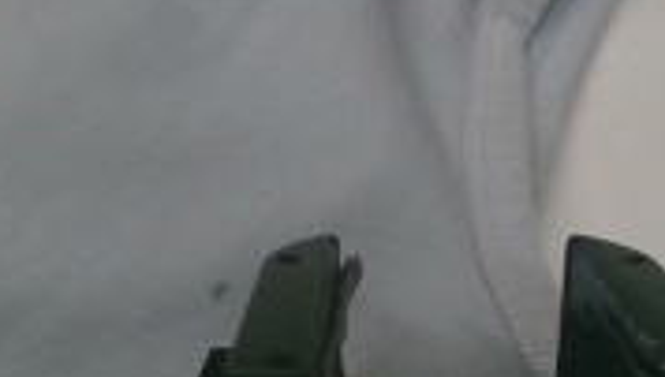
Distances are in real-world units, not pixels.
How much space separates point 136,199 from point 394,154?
0.052 metres

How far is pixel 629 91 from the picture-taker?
0.603 ft

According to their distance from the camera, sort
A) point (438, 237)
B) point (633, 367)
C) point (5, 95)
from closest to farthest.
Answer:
point (633, 367) → point (438, 237) → point (5, 95)

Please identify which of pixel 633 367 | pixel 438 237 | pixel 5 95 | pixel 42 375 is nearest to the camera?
pixel 633 367

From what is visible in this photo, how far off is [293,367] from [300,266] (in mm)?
23

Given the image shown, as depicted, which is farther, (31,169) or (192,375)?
(31,169)

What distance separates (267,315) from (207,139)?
0.094 metres

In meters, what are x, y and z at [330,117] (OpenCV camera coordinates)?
(0.000, -0.015, 0.174)

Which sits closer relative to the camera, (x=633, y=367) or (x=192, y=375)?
(x=633, y=367)

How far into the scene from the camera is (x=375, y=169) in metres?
0.165

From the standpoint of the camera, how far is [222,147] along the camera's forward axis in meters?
0.171

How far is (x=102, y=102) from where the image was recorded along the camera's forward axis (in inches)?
6.99

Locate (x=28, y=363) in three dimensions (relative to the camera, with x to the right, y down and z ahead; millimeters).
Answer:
(-49, 28, 132)

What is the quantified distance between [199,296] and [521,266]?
0.057 metres

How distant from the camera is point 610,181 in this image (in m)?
0.167

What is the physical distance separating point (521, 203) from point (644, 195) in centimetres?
2.8

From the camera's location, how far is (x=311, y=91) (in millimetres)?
179

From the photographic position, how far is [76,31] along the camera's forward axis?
0.620 feet

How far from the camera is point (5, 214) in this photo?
158 millimetres

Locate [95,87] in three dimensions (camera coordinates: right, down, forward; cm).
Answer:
(-5.1, -2.1, 18.0)

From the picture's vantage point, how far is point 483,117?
173 mm
